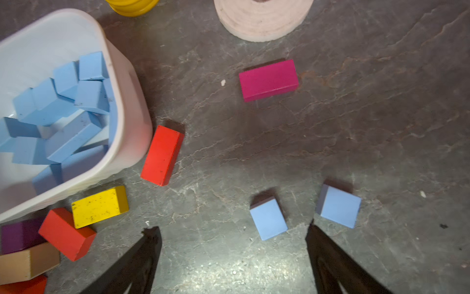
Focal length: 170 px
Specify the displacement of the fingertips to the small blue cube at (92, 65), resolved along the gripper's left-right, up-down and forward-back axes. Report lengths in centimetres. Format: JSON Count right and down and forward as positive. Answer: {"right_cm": -16.5, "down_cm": -7.8, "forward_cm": 14.6}
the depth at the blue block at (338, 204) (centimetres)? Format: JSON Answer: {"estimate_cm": 15.7}
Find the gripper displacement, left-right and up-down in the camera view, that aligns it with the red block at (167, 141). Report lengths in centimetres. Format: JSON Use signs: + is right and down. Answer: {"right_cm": -7.5, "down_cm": -0.6}
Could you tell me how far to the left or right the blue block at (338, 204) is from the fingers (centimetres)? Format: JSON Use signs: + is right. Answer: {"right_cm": 10.1}
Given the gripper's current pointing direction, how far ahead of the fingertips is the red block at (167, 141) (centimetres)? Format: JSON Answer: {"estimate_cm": 10.6}
